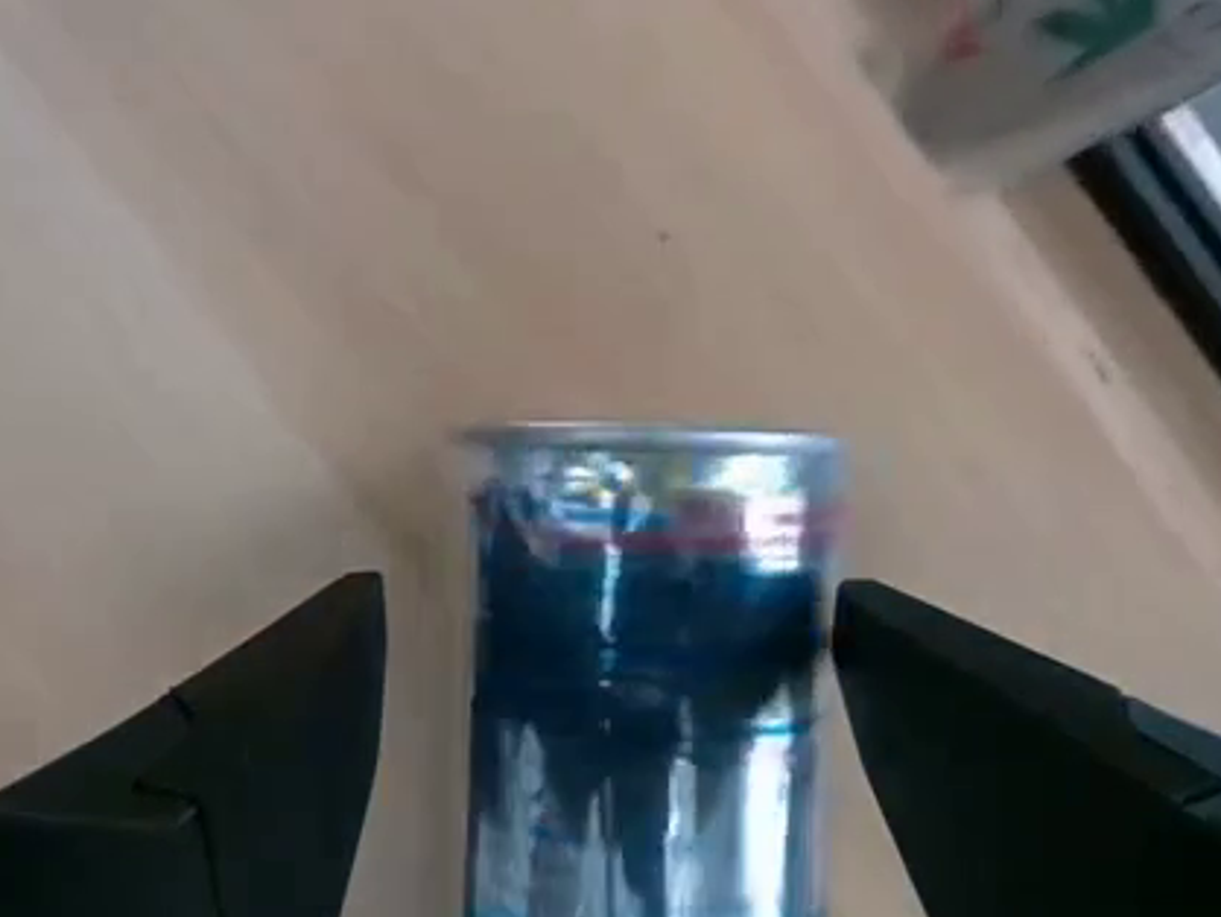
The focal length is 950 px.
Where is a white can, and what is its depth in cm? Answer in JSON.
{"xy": [1096, 16], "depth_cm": 17.8}
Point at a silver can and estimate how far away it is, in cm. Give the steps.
Position in the image: (655, 527)
Edges: (474, 699), (819, 699)
Span in the image = 819 - 474 = 345 px
Real span: about 3.8 cm
Distance from the camera = focal length * real span / span in the image = 950 * 3.8 / 345 = 10.5 cm
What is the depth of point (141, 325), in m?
0.146
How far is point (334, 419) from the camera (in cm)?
14.9
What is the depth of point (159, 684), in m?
0.148
